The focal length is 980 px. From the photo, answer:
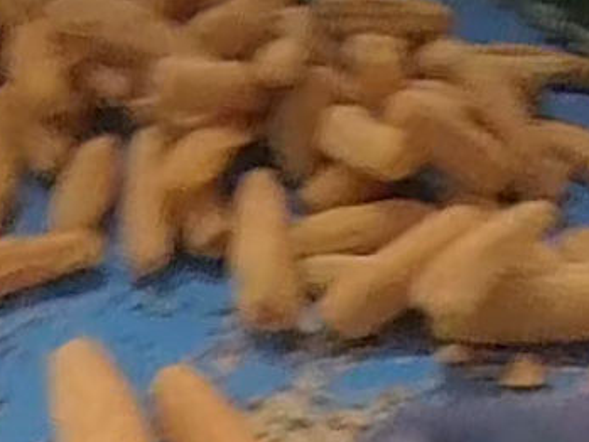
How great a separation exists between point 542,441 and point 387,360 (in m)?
0.808

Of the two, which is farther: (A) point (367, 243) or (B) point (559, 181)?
(B) point (559, 181)

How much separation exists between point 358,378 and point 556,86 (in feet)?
2.641

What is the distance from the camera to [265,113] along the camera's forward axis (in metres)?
1.427

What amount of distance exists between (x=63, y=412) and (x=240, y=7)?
723 millimetres

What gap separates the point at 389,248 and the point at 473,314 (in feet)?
0.410

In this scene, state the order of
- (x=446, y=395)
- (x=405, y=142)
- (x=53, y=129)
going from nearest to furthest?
(x=446, y=395)
(x=405, y=142)
(x=53, y=129)

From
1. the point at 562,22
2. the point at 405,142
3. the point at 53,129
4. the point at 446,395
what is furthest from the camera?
the point at 562,22

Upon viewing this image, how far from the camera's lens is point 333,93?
1.469m

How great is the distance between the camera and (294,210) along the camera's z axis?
1.303 metres

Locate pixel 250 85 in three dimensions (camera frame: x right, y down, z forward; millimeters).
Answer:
(-63, -192, 1391)

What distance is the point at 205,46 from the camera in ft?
4.906

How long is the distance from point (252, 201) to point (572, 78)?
0.781 meters

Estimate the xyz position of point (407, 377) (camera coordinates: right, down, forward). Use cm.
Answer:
(12.7, 17.8, 114.3)

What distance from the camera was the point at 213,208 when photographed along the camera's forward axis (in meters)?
1.264

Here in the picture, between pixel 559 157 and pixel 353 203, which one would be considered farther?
pixel 559 157

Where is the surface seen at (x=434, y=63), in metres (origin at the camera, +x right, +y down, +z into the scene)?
(0.215, -0.246, 1.570)

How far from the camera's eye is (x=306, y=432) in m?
1.061

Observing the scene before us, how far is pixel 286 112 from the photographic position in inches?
56.20

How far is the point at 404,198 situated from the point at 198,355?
14.87 inches

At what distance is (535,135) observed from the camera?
58.48 inches

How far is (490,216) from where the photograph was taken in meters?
1.215

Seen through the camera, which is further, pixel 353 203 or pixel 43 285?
pixel 353 203
